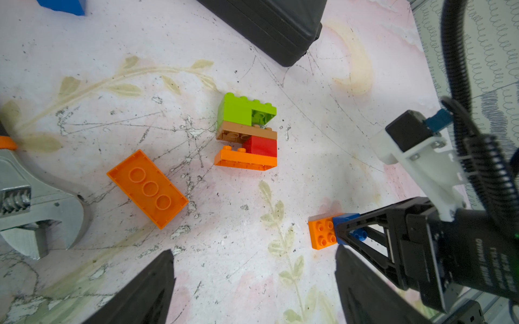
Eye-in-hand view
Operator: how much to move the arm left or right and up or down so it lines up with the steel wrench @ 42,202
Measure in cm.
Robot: Left by 15.6 centimeters and up by 0.1 centimeters.
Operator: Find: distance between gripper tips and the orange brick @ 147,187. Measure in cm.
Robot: 12.2 centimeters.
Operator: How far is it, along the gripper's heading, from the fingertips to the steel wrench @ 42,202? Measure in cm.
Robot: 4.2 centimeters.
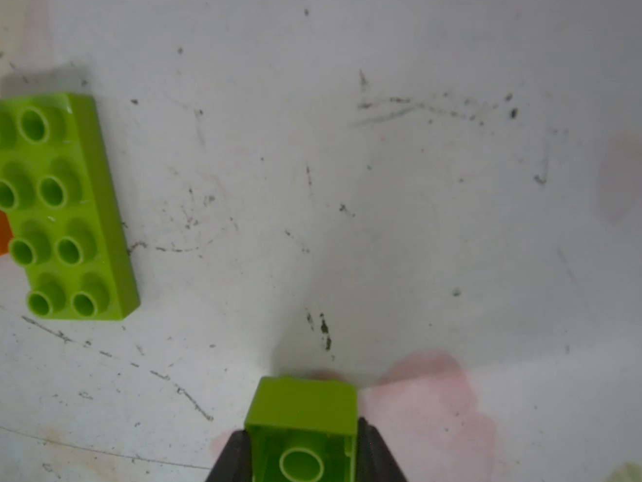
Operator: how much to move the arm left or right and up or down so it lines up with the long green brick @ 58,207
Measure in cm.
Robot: Left by 6.8 centimeters and up by 5.9 centimeters.
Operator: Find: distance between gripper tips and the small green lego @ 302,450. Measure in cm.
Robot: 0.2 centimeters.
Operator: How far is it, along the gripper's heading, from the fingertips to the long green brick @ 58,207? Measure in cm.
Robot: 2.4 centimeters.
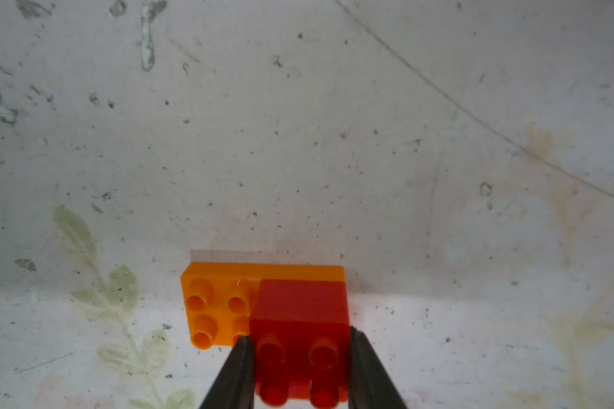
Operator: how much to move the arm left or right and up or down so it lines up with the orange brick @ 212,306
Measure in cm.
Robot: Left by 3.4 centimeters and up by 0.1 centimeters.
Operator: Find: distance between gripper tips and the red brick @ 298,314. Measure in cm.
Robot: 1.5 centimeters.
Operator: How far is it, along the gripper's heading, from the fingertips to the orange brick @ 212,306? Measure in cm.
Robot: 1.6 centimeters.
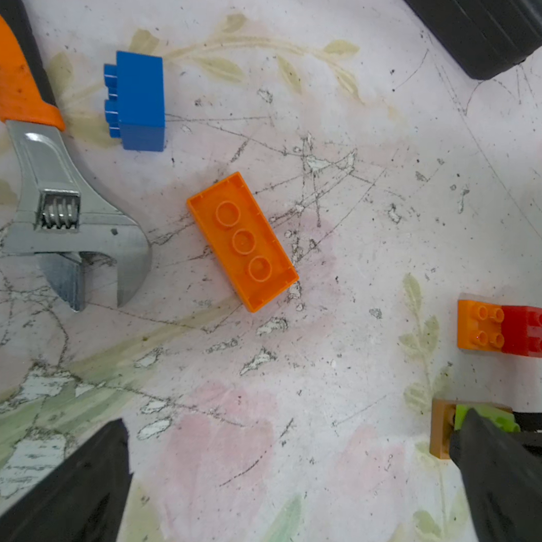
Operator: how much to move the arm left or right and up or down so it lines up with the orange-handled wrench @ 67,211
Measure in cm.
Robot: Left by 10.2 centimeters and up by 3.1 centimeters.
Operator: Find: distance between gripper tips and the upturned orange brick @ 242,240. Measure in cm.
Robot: 10.5 centimeters.
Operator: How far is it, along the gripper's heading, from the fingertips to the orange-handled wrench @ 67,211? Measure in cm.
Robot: 8.1 centimeters.
